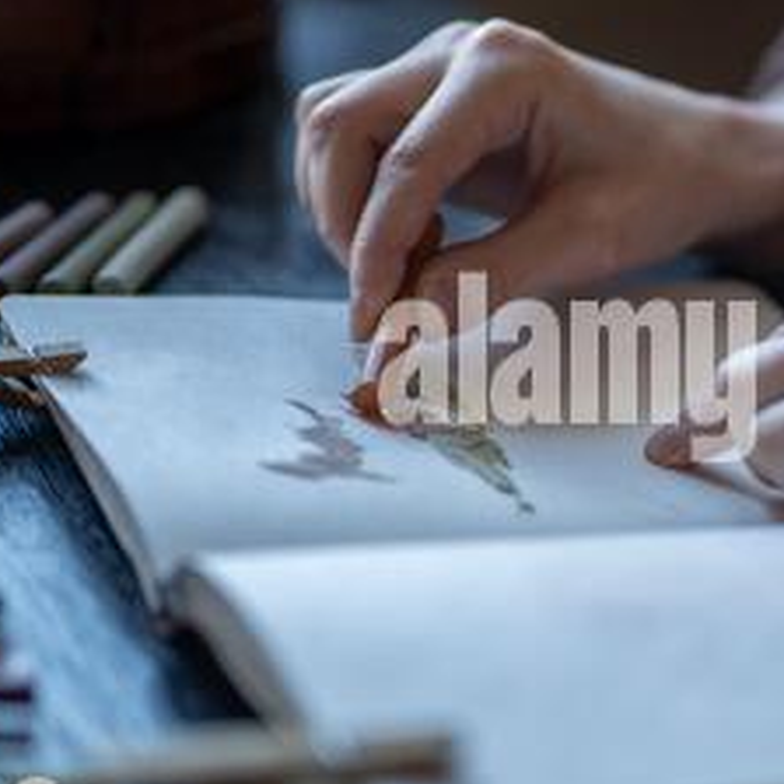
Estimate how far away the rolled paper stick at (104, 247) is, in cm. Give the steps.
Edge pixels: (49, 293), (153, 193)
Physical size ≈ 5.1 cm
Size in pixels = sqrt((153 - 49)^2 + (293 - 193)^2) = 144 px
Focal length ≈ 2330 px
Distance = focal length * physical size / size in pixels = 2330 * 5.1 / 144 = 82.5 cm
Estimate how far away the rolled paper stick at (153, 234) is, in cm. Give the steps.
Edge pixels: (200, 188), (102, 294)
Physical size ≈ 5.2 cm
Size in pixels = sqrt((200 - 102)^2 + (294 - 188)^2) = 144 px
Distance = focal length * physical size / size in pixels = 2330 * 5.2 / 144 = 84.1 cm
